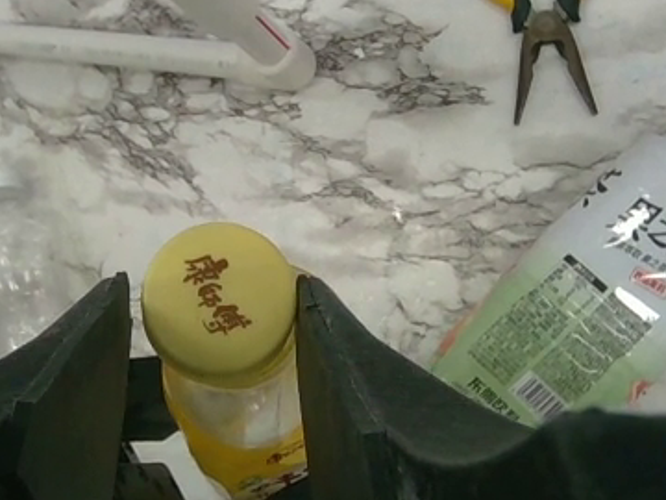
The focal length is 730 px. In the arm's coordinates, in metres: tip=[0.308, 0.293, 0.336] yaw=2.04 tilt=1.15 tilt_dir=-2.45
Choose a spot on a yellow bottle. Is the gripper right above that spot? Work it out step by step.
Yellow bottle: at (219, 287)
Spot straight below the gripper: (210, 296)
Error right in the picture ≈ 0.005 m
Error up in the picture ≈ 0.001 m
Picture right, in the arm's axes = (cos(yaw), sin(yaw)) = (cos(2.04), sin(2.04)) = (-0.452, 0.892)
Picture up, in the arm's axes = (-sin(yaw), cos(yaw)) = (-0.892, -0.452)
Move = error right * picture right + error up * picture up = 0.005 * (-0.452, 0.892) + 0.001 * (-0.892, -0.452) = (-0.003, 0.004) m
New position = tip + move = (0.308, 0.293) + (-0.003, 0.004) = (0.305, 0.297) m
Distance to move = sqrt((-0.003)^2 + 0.004^2) = 0.005 m
Lined up (within 0.02 m)? 0.005 < 0.02, so yes
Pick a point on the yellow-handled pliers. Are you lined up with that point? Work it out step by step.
Yellow-handled pliers: at (548, 28)
Spot straight below the gripper: (210, 296)
Error right in the picture ≈ 0.062 m
Error up in the picture ≈ 0.178 m
Picture right, in the arm's axes = (cos(yaw), sin(yaw)) = (cos(2.04), sin(2.04)) = (-0.452, 0.892)
Picture up, in the arm's axes = (-sin(yaw), cos(yaw)) = (-0.892, -0.452)
Move = error right * picture right + error up * picture up = 0.062 * (-0.452, 0.892) + 0.178 * (-0.892, -0.452) = (-0.187, -0.025) m
New position = tip + move = (0.308, 0.293) + (-0.187, -0.025) = (0.121, 0.268) m
Distance to move = sqrt((-0.187)^2 + (-0.025)^2) = 0.189 m
Lined up (within 0.02 m)? 0.189 >= 0.02, so no
